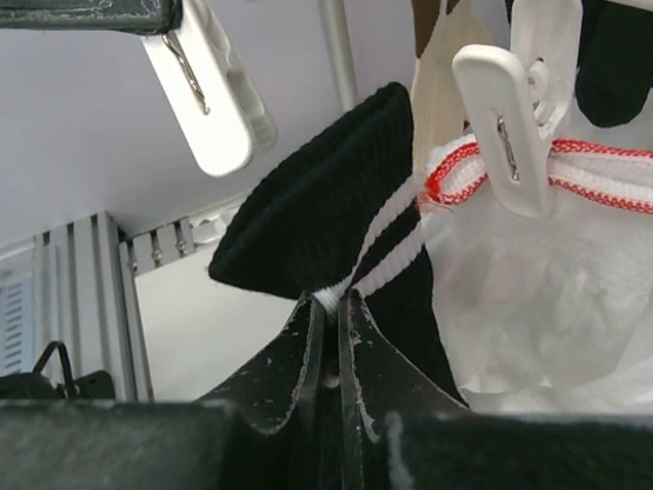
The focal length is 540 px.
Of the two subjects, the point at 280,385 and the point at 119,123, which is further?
the point at 119,123

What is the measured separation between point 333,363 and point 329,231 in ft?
0.128

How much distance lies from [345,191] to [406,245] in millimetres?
32

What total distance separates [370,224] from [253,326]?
41.4 centimetres

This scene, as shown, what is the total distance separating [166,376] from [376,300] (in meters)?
0.424

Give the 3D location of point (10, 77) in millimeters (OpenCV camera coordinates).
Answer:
(-289, -153, 497)

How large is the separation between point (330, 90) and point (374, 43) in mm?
71

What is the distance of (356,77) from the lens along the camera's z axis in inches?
23.52

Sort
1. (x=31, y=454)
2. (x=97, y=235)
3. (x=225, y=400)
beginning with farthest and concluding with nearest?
(x=97, y=235)
(x=225, y=400)
(x=31, y=454)

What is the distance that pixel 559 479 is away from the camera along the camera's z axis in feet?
0.102

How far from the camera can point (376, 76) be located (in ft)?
1.984

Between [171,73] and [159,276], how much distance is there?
49.5 cm

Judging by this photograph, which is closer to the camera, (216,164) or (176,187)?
(216,164)

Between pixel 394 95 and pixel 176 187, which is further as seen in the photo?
pixel 176 187

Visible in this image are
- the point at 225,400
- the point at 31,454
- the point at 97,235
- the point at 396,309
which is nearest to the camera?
the point at 31,454

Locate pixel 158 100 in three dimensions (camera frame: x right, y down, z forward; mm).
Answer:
(-173, -149, 556)

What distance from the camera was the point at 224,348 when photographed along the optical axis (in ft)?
1.723

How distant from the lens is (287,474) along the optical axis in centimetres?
4.9

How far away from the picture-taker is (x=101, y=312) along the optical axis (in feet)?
1.884

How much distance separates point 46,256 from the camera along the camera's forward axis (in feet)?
2.065

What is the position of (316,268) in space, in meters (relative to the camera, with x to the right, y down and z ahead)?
(-0.002, 0.006, 0.131)

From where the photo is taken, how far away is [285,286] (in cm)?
13.2

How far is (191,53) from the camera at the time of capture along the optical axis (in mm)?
119
